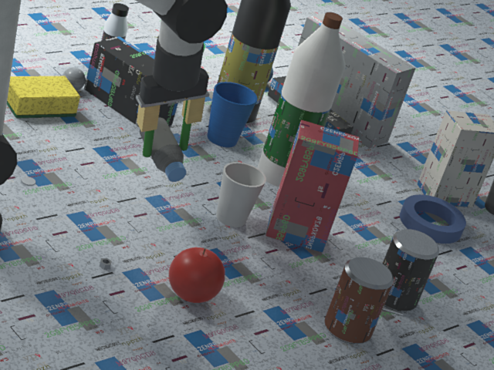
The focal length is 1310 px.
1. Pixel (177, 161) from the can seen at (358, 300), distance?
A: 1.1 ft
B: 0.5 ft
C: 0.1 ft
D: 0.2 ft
A
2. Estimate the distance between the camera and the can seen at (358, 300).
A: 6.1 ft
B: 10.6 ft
A
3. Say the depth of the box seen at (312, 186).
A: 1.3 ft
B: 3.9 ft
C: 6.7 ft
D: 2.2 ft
C
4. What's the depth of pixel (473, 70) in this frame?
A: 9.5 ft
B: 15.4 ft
A
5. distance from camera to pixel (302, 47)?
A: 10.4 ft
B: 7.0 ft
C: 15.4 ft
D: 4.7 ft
B
